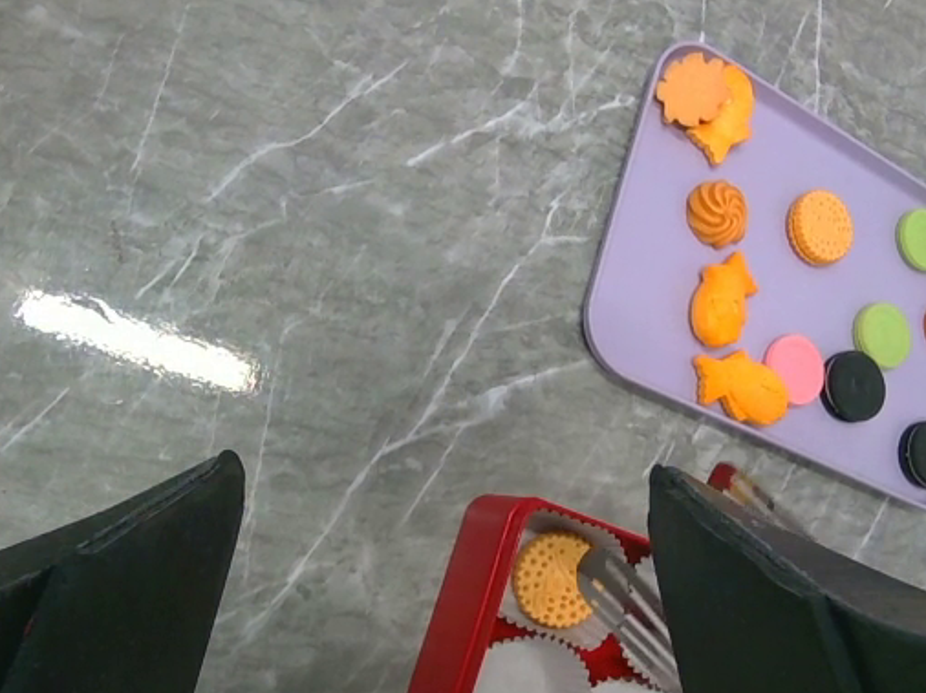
1. With the gripper at the image centre, which of its sides is more likely to bump the orange fish-shaped cookie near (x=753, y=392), left or right?
right
2. Suppose the picture is shown in a mirror. Does the orange fish-shaped cookie then appear on the left?
yes
